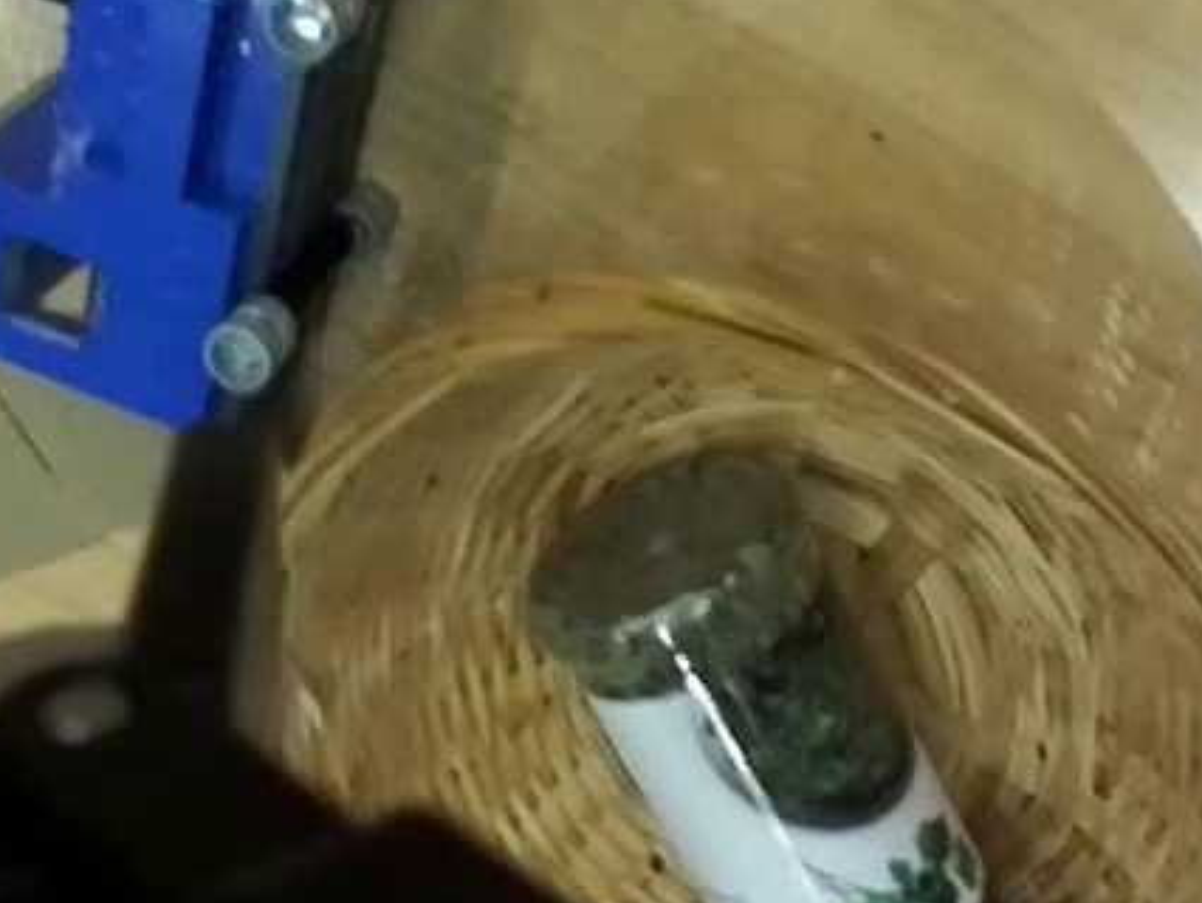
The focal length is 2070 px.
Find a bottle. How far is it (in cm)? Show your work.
Position in the image: (681, 610)
Opposite edges: (647, 802), (881, 689)
Size in the image = √((881 - 647)² + (802 - 689)²) = 260 px
Actual size ≈ 4.4 cm
Depth = focal length × actual size / size in the image = 2070 × 4.4 / 260 = 35.0 cm
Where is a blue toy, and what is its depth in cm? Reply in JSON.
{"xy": [142, 187], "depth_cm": 30.8}
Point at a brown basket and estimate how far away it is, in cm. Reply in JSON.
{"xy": [1107, 704], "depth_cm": 36.1}
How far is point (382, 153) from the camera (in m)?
0.356
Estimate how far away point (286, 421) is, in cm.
38.1
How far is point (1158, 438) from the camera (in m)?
0.346
